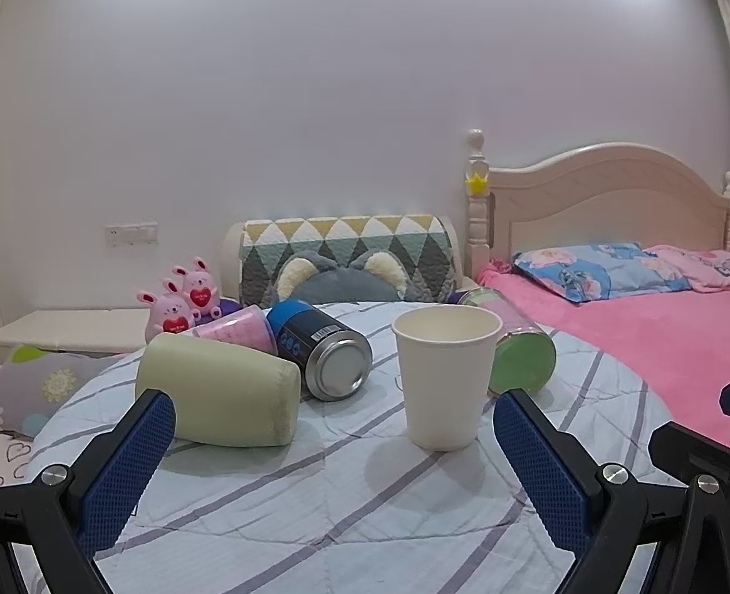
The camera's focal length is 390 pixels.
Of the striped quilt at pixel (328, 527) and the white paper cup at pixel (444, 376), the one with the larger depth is the white paper cup.
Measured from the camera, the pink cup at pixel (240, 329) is 0.346 metres away.
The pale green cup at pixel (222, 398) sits 0.228 metres from the camera.
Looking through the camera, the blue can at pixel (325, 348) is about 0.307 metres away.
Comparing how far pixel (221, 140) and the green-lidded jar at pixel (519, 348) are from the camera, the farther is pixel (221, 140).
